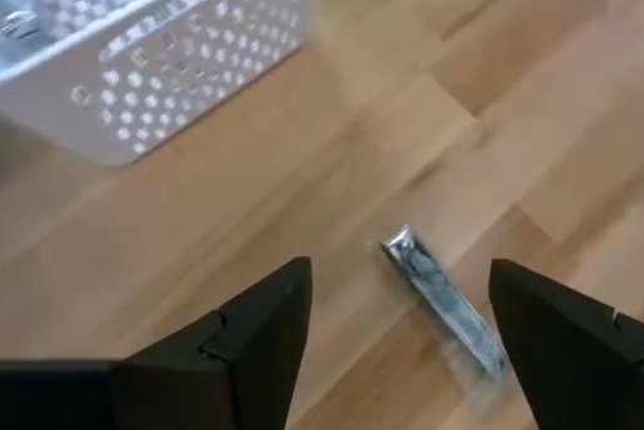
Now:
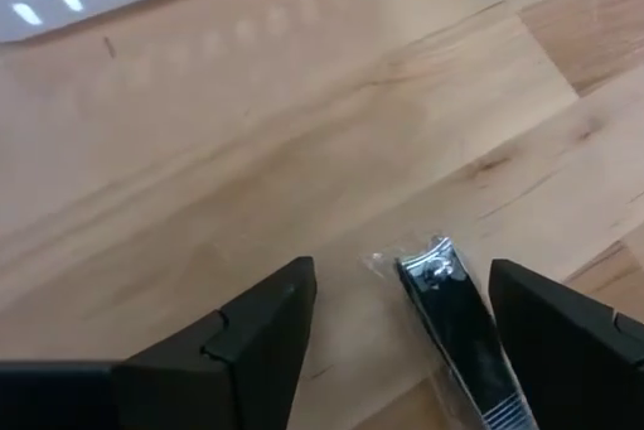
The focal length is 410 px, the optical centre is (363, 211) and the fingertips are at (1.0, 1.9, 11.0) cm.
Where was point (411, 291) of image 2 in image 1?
[392, 260]
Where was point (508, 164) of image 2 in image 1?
[437, 172]
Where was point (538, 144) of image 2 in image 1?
[454, 154]
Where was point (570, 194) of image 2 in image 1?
[478, 182]
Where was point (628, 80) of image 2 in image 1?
[505, 100]
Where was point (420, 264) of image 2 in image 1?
[394, 242]
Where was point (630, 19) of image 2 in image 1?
[500, 59]
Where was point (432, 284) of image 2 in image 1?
[403, 253]
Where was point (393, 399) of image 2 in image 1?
[391, 326]
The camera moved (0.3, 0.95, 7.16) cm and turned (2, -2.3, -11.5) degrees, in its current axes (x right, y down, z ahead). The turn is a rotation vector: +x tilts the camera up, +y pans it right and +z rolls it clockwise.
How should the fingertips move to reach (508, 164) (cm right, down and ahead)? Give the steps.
Match in image 1: (437, 172)
Lens distortion: small
Corrected for the turn = (437, 172) rotated by (-2, 2.3, 11.5) degrees = (459, 203)
Shift in x = 459 − 508 = -49 px
Pixels from centre = 459 − 363 = 96 px
Depth = (focal length × move right − pixels from centre × move ahead) / shift = (410 × 0.3 − 96 × 7.16) / (-49) = (123 − 687.36) / (-49) = -564.36 / (-49) = 11.5 cm
Right of the camera = (x − centre x) × depth / focal length = (508 − 363) × 11.5 / 410 = 4.1 cm
Down from the camera = (y − centre y) × depth / focal length = (164 − 211) × 11.5 / 410 = -1.3 cm
From the fingertips = (right, down, depth) − fingertips = (4.1, -1.3, 11.5) − (1.0, 1.9, 11.0) = (3.1, -3.2, 0.5) cm
Would the fingertips close on that exact spot? no
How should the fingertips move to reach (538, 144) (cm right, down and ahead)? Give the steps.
Match in image 1: (454, 154)
Lens distortion: small
Corrected for the turn = (454, 154) rotated by (-2, 2.3, 11.5) degrees = (479, 189)
Shift in x = 479 − 538 = -59 px
Pixels from centre = 479 − 363 = 116 px
Depth = (focal length × move right − pixels from centre × move ahead) / shift = (410 × 0.3 − 116 × 7.16) / (-59) = (123 − 830.56) / (-59) = -707.56 / (-59) = 12.0 cm
Right of the camera = (x − centre x) × depth / focal length = (538 − 363) × 12.0 / 410 = 5.1 cm
Down from the camera = (y − centre y) × depth / focal length = (144 − 211) × 12.0 / 410 = -2.0 cm
From the fingertips = (right, down, depth) − fingertips = (5.1, -2.0, 12.0) − (1.0, 1.9, 11.0) = (4.1, -3.9, 1.0) cm
Would the fingertips close on that exact spot? no
